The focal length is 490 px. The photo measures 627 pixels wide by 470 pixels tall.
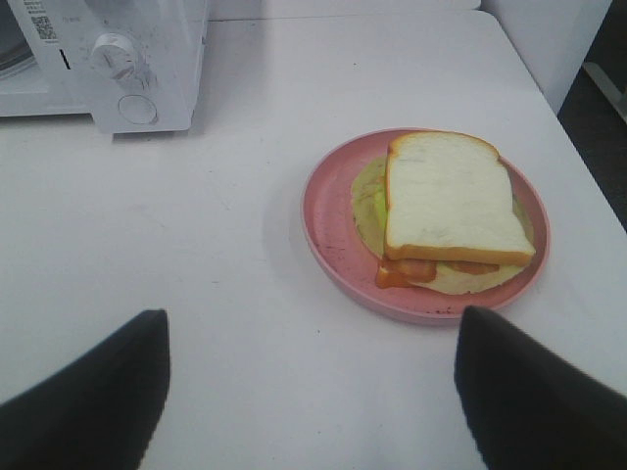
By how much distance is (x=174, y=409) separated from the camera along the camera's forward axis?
34.4 centimetres

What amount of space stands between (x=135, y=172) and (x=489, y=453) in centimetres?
45.7

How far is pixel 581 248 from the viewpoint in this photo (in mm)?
431

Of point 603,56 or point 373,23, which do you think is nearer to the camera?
point 373,23

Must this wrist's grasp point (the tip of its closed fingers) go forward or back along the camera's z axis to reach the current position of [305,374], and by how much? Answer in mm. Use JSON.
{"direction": "forward", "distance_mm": 238}

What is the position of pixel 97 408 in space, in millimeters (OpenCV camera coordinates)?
(-36, 32, 82)

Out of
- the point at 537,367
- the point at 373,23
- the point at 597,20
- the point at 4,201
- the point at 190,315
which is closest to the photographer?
the point at 537,367

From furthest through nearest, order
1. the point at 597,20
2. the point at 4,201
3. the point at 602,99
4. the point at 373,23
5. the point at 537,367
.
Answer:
the point at 602,99, the point at 373,23, the point at 597,20, the point at 4,201, the point at 537,367

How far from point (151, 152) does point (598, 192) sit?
449 millimetres

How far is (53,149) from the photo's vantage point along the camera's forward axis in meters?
0.519

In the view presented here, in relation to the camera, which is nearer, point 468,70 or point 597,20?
point 597,20

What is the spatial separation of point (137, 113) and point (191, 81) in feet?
0.217

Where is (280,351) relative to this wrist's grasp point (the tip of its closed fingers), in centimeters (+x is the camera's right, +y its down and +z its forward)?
(-2.4, 7.1, 25.0)

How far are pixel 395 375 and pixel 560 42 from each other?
42.7cm

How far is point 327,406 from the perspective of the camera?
1.125 ft

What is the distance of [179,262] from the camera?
0.424 meters

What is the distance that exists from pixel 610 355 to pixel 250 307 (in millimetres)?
274

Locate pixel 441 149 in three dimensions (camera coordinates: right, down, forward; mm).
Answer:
(114, -59, 435)

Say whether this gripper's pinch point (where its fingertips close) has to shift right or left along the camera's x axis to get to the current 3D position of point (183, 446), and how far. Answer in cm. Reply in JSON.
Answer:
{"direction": "left", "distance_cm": 8.6}

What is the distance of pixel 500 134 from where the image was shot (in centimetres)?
53.2

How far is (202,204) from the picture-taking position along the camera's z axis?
468mm

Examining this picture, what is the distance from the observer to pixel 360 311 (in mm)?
391

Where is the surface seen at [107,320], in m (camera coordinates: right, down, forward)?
(-0.162, 0.083, 0.389)

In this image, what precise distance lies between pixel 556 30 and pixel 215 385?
0.523 meters

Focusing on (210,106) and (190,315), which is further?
(210,106)

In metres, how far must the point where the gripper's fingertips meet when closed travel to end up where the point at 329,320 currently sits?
0.271

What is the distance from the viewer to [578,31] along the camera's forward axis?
1.762 ft
